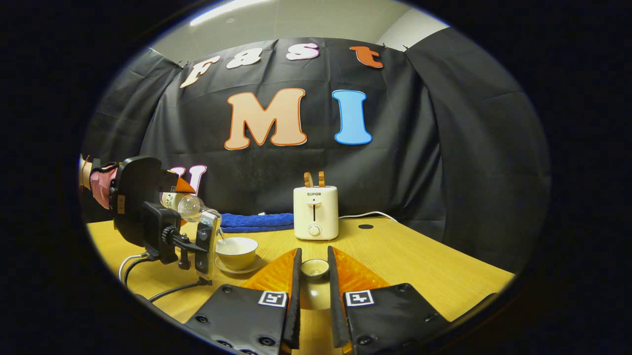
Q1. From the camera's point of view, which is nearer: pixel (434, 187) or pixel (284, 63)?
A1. Pixel (434, 187)

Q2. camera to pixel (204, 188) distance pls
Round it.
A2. 69cm

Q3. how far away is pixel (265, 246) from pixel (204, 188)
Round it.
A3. 57cm

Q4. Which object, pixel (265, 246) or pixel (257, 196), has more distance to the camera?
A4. Pixel (257, 196)

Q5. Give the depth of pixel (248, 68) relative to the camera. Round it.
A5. 67cm

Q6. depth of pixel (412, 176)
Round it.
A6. 60cm

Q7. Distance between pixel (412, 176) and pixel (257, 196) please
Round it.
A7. 71cm

